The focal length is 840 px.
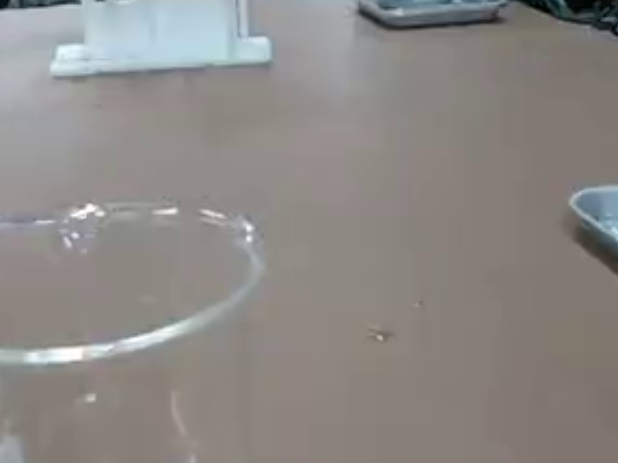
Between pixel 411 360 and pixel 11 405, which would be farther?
pixel 411 360

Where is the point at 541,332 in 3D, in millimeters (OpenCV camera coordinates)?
(91, 40, 339)

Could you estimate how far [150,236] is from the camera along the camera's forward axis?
0.229 metres

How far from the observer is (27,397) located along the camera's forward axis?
0.200 metres

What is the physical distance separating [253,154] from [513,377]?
29.6cm

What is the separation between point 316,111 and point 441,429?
0.417 m

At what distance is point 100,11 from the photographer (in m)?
0.818

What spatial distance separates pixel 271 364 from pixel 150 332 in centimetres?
10.1

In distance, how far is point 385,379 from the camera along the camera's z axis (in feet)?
1.014

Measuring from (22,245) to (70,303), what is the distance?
20mm

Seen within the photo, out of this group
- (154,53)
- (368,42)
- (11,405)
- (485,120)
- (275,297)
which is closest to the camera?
(11,405)

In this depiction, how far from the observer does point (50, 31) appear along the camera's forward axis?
108.9 centimetres

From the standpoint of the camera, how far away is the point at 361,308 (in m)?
0.361

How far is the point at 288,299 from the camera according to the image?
0.371 metres

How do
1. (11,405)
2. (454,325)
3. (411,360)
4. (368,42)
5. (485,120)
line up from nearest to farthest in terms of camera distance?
(11,405) < (411,360) < (454,325) < (485,120) < (368,42)

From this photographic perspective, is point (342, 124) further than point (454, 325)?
Yes

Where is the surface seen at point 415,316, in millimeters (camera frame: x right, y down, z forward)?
(44, 36, 354)

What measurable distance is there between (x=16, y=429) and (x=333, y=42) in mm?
782

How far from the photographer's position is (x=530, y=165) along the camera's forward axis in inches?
20.71

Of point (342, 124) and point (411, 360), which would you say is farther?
point (342, 124)

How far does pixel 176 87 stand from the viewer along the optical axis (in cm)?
75.7

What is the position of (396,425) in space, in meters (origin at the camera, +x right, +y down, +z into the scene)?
(0.029, 0.065, 0.284)

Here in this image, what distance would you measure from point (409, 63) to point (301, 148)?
276 mm
